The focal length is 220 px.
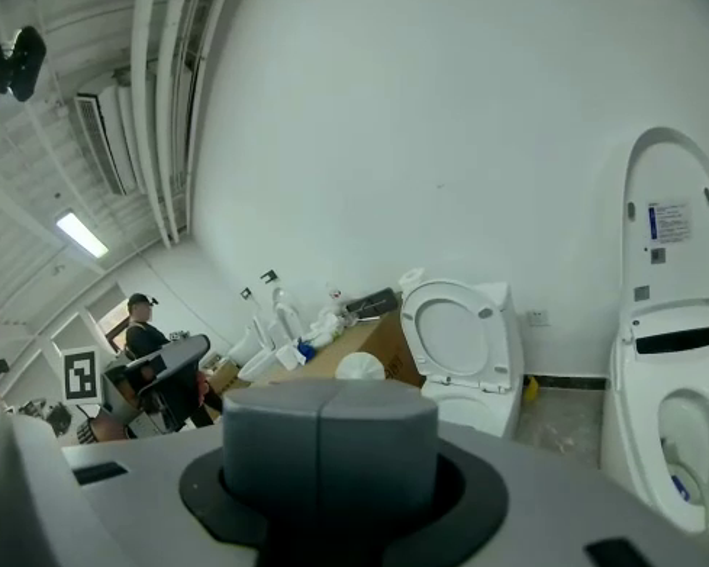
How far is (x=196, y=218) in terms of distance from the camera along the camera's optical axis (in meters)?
2.703

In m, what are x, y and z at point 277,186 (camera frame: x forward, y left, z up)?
(1.289, 0.476, 0.618)

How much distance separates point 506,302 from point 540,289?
27.6 centimetres

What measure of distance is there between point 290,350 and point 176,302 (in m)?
3.211

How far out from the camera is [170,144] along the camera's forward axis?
4.712 feet

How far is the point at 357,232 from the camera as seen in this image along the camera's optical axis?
3.621ft

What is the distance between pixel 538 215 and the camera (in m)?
0.574

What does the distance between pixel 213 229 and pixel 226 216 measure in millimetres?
656

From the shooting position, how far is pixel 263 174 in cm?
131.9

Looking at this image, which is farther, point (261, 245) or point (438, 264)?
point (261, 245)

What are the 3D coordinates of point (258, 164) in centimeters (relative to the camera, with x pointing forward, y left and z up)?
(128.7, 61.5, 78.9)

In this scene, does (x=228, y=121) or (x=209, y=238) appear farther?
(x=209, y=238)

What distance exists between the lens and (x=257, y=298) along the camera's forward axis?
275.0 cm

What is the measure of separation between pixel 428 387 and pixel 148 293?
414.7 centimetres

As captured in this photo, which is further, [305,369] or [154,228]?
[154,228]

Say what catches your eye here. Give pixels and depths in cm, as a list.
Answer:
- toilet [458,344]: 66.6 cm

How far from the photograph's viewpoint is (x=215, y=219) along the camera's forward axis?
7.359ft

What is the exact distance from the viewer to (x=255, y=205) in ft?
5.113
